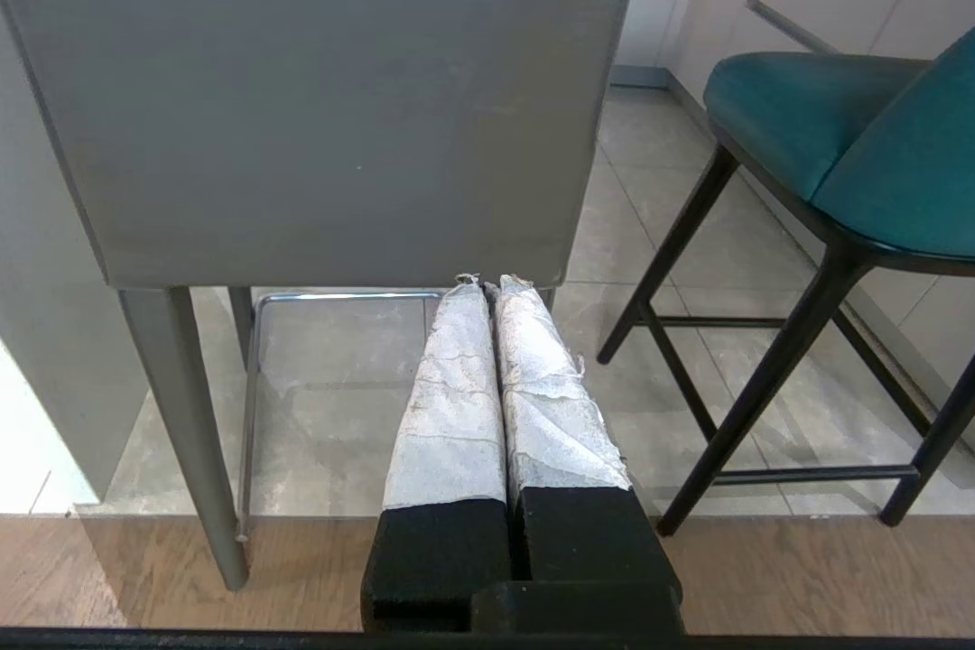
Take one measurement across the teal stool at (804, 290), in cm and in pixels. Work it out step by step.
Actual size ≈ 58.5 cm
Opposite edges: (804, 53), (804, 480)
Size in the image = 480 − 53 = 427 px
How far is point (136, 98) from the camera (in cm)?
36.4
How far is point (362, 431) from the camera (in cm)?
99.8
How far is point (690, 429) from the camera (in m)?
1.059
